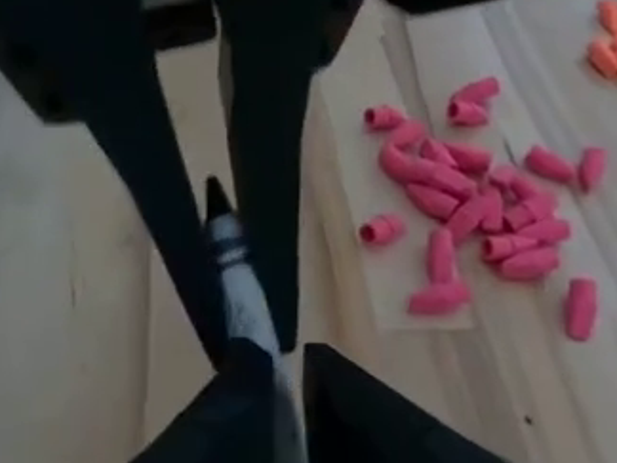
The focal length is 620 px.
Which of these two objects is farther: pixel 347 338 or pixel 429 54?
pixel 429 54

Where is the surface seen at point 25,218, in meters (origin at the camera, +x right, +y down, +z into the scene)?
(-0.128, -0.006, 0.269)

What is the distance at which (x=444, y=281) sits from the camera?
27.1 centimetres

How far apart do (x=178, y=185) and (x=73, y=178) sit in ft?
0.631

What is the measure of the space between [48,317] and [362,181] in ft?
0.523

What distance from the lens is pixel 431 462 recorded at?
6.6 centimetres

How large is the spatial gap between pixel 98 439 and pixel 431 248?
0.160 metres

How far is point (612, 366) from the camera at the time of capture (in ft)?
0.865

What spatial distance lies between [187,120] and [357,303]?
13.4 centimetres

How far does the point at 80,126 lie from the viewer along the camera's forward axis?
1.016ft

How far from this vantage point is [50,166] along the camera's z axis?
0.290 m

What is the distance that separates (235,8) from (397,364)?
0.563 feet

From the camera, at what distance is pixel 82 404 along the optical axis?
0.717 feet

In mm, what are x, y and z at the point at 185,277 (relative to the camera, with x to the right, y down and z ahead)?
(-24, 9, 118)

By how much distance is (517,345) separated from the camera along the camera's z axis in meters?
0.263

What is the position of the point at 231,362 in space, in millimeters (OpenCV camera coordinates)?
(-12, 20, 94)

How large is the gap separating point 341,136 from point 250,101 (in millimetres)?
214

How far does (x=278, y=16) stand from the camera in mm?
116

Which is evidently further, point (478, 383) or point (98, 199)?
point (98, 199)

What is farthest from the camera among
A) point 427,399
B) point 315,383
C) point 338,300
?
point 338,300

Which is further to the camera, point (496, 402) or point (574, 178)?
point (574, 178)

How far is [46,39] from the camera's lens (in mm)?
106

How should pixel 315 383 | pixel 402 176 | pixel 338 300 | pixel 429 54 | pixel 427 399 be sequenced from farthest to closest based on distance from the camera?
pixel 429 54, pixel 402 176, pixel 338 300, pixel 427 399, pixel 315 383
